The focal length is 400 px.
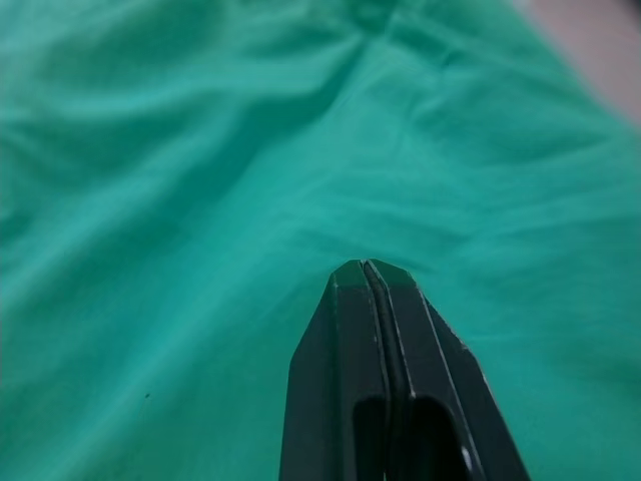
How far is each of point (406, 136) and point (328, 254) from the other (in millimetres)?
55

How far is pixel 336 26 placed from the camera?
0.163 m

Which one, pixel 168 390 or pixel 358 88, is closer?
pixel 168 390

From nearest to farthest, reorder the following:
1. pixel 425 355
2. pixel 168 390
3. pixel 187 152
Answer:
pixel 425 355 → pixel 168 390 → pixel 187 152

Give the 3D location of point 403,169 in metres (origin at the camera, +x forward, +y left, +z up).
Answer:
(0.126, -0.026, 0.022)

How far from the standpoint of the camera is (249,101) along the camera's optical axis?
0.463ft

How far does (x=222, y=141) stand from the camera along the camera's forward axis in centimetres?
13.1

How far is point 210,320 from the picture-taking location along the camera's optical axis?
9.6cm

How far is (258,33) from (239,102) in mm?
43

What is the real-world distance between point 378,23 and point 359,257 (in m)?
0.109

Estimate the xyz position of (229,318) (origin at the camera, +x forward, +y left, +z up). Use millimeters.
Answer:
(96, 22, -19)

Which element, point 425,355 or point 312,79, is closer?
point 425,355

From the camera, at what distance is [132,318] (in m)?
0.100

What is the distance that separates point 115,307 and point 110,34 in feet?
0.387

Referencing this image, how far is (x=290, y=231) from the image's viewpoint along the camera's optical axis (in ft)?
0.363

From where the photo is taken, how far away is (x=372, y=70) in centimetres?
15.3

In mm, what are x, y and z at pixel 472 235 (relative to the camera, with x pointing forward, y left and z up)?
(110, -42, 1)

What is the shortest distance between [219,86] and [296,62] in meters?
0.033

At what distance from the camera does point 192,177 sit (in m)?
0.125

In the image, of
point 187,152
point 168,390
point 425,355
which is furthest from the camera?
point 187,152

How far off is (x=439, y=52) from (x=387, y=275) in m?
0.109

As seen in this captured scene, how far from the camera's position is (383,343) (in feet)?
0.209
